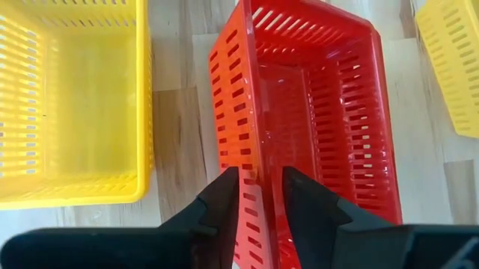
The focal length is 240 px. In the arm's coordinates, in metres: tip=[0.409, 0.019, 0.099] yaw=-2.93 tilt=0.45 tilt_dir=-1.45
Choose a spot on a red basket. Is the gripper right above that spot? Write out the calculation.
Red basket: pixel (307, 112)
Where the gripper would land: (263, 178)
Gap right in the image ≈ 0.050 m
Gap up in the image ≈ 0.050 m
Image right, in the arm's axes = (cos(yaw), sin(yaw)) = (cos(-2.93), sin(-2.93)) = (-0.978, -0.210)
Image up, in the arm's axes = (-sin(yaw), cos(yaw)) = (0.210, -0.978)
Move = gap right * image right + gap up * image up = 0.050 * (-0.978, -0.210) + 0.050 * (0.210, -0.978) = (-0.038, -0.059) m
Goal = tip + move = (0.409, 0.019) + (-0.038, -0.059) = (0.371, -0.040) m
Length of the move = sqrt((-0.038)^2 + (-0.059)^2) = 0.070 m
Lined up (within 0.02 m)? 0.070 >= 0.02, so no
